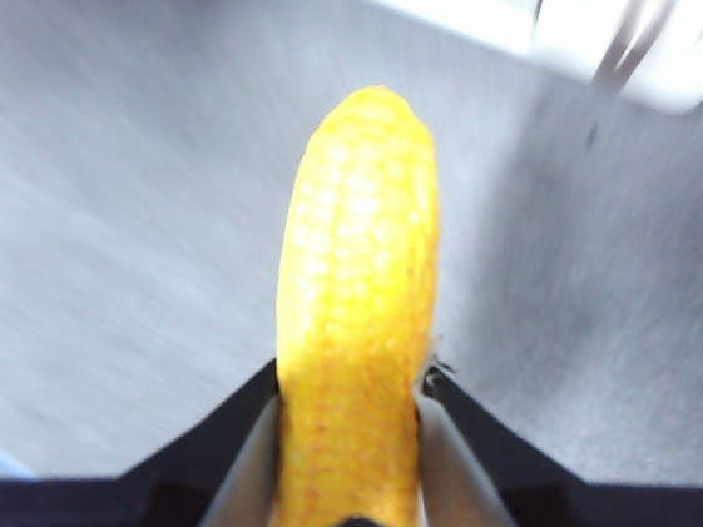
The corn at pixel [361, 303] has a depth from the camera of 104 millimetres.
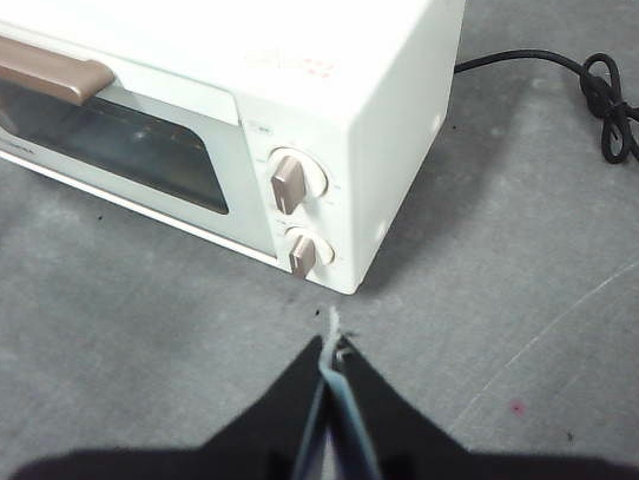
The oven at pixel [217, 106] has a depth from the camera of 282 millimetres.
